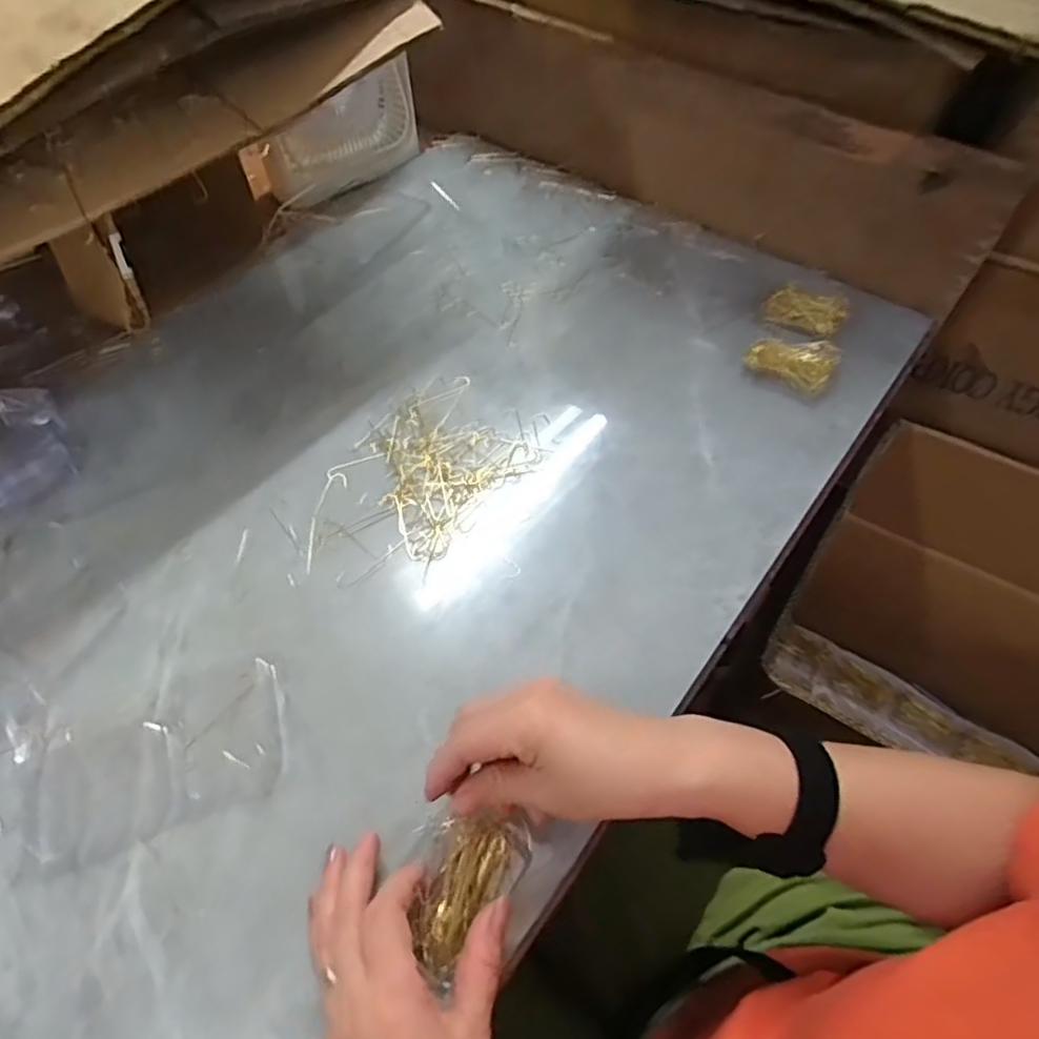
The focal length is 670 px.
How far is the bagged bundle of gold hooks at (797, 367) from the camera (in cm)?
58.6
